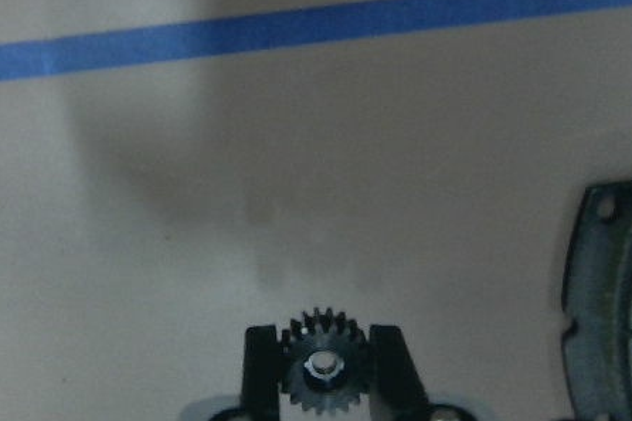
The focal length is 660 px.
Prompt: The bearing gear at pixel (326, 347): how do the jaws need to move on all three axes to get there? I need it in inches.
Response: It needs 0.0 inches right, 0.3 inches up and 0.3 inches back.

